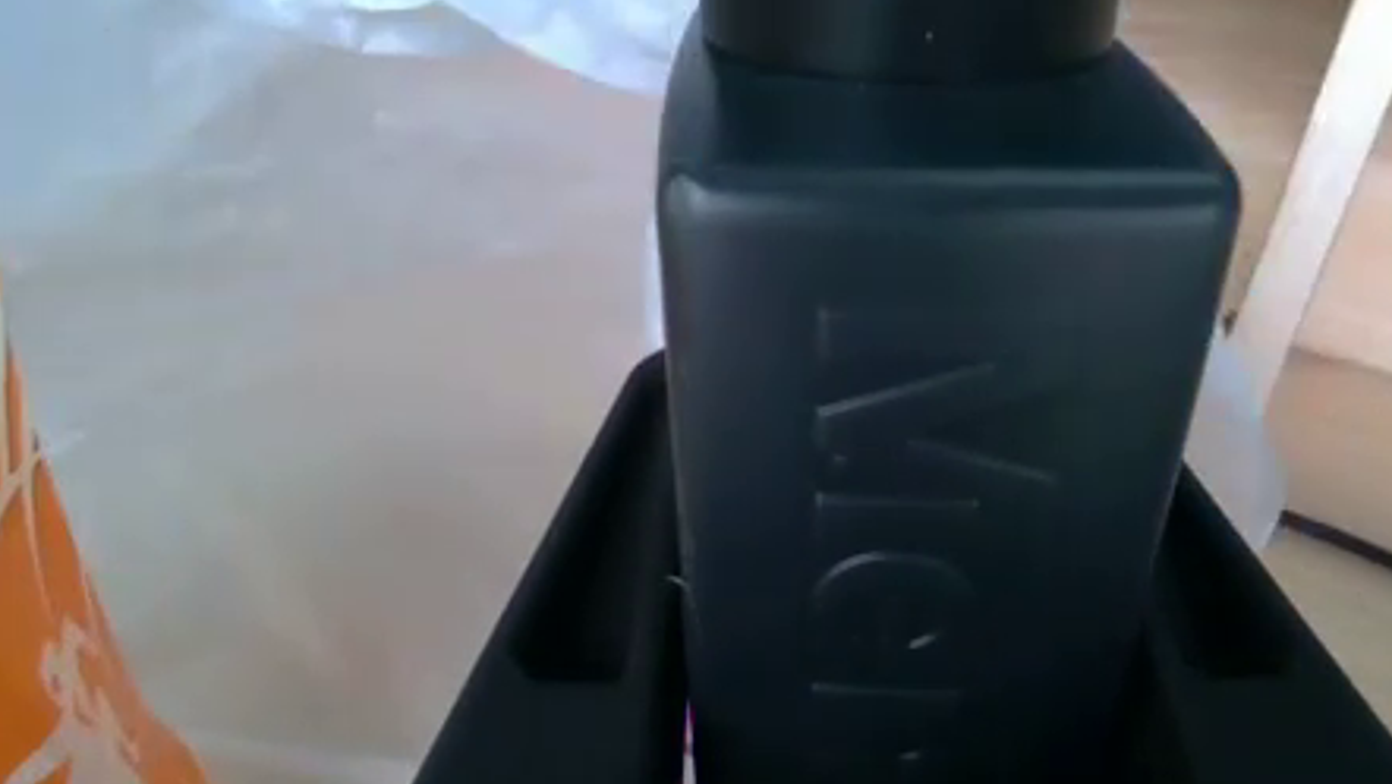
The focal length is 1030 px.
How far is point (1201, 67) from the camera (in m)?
0.356
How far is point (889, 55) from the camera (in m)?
0.065
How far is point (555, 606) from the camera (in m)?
0.086
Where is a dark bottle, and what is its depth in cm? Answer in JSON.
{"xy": [946, 187], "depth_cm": 5.9}
